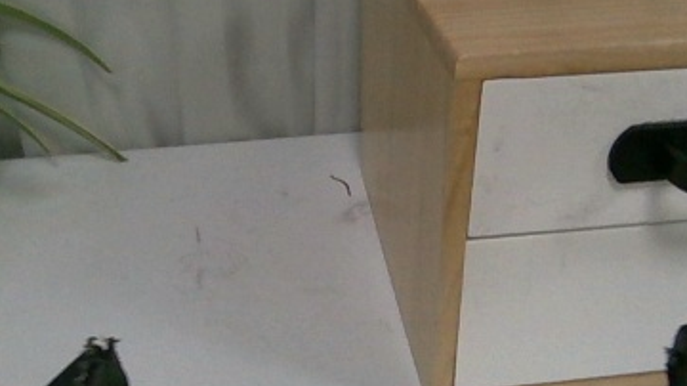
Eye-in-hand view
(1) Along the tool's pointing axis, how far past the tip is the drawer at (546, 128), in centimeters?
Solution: 21.3
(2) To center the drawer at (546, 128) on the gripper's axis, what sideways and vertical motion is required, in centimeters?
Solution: 9.6 right; 7.7 down
